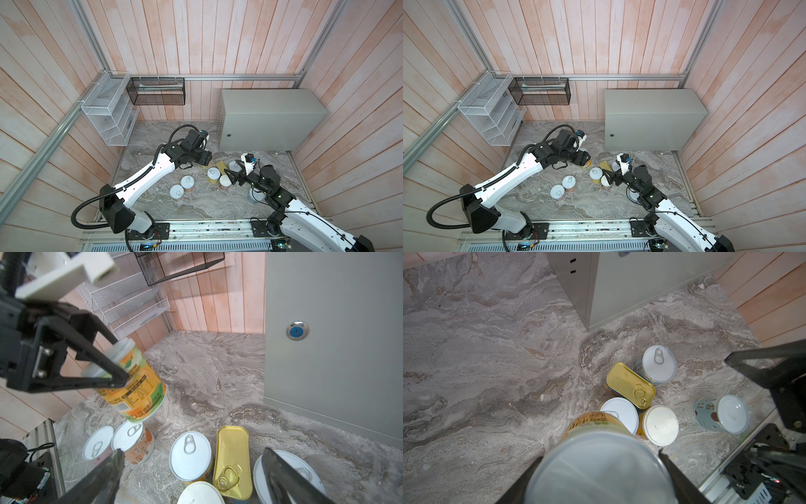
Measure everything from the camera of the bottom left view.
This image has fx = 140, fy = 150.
Q1. distance from fingertips to the yellow-labelled round tin at (190, 454)?
A1. 0.161 m.

Q2. How far away from the fingertips is the rectangular tin at (232, 461)?
A2. 0.162 m.

